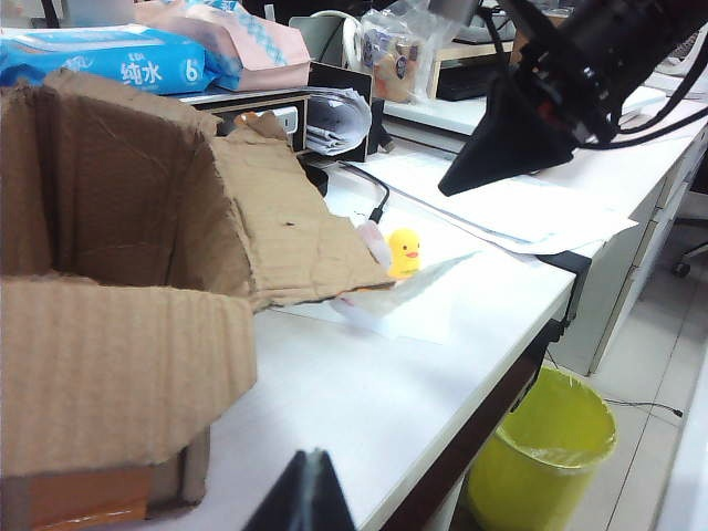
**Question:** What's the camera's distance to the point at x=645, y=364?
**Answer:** 1573 millimetres.

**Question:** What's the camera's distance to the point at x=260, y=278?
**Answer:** 199 millimetres.

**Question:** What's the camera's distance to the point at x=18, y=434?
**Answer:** 134 millimetres.

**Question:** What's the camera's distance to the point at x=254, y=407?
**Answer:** 307 millimetres.

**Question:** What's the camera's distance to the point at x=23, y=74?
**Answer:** 376 millimetres.

